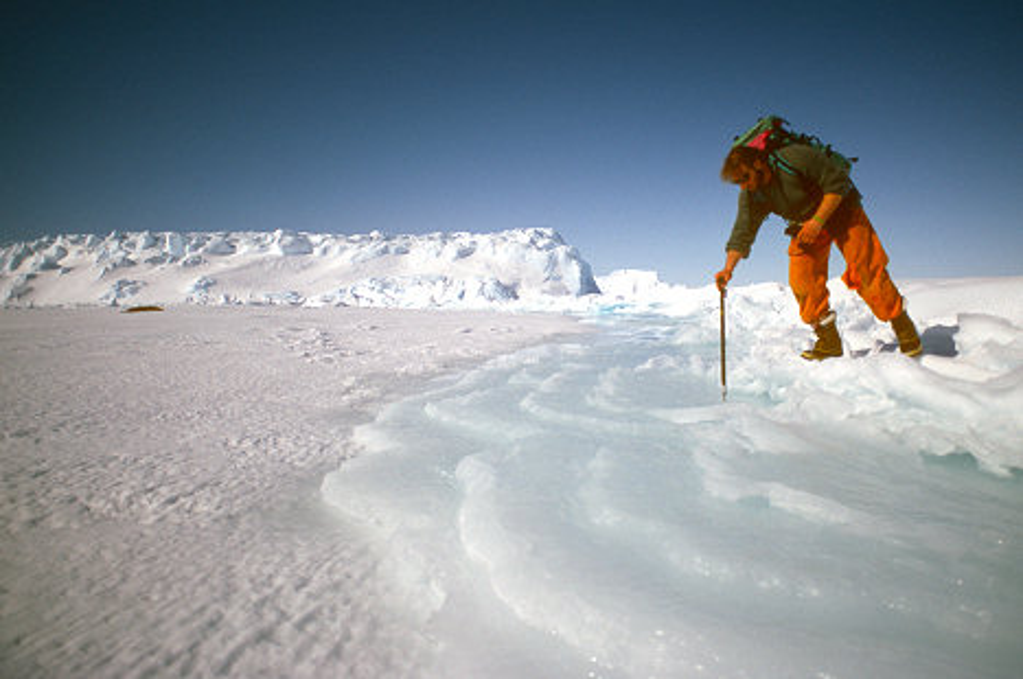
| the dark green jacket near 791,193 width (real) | 0.6 m. |
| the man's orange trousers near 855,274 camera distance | 3.2 m. |
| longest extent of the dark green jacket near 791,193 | 0.9 m. |
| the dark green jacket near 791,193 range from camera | 3.3 m. |
